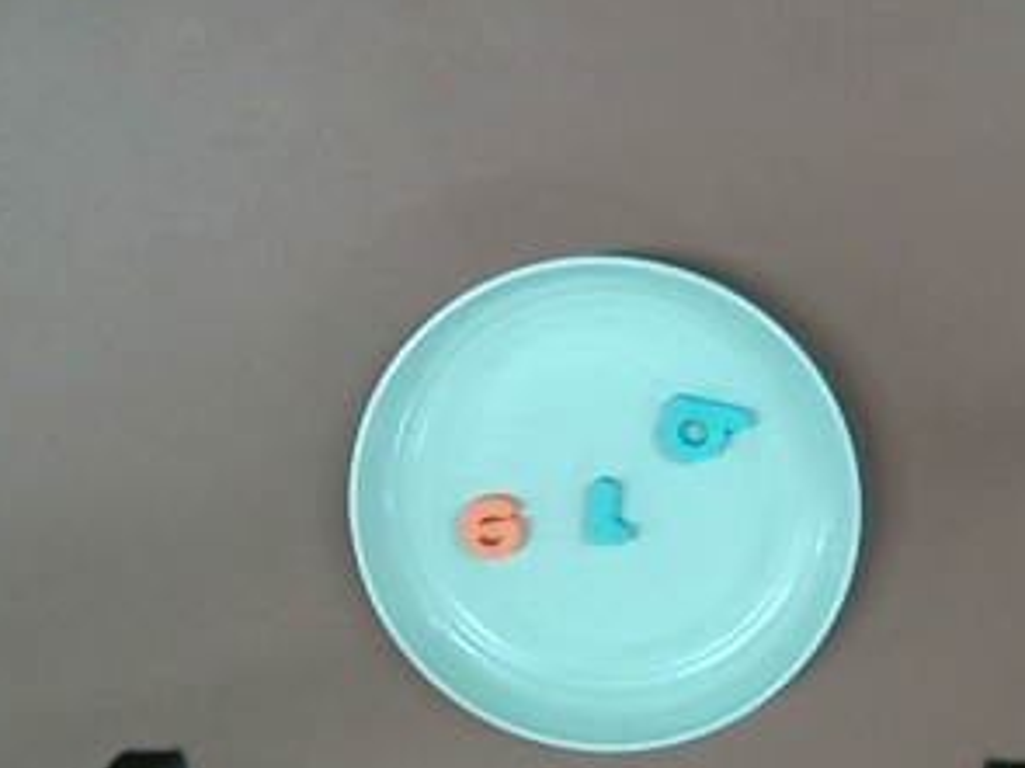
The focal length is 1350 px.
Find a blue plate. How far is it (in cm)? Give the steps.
Position in the image: (602, 505)
Endpoints: (352, 503), (859, 503)
Apparent span = 859 - 352 = 507 px
Physical span ≈ 19.8 cm
Distance = focal length × physical span / apparent span = 1350 × 19.8 / 507 = 52.7 cm
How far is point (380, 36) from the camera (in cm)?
52.1
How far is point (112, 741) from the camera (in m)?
0.575
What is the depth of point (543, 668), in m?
0.550
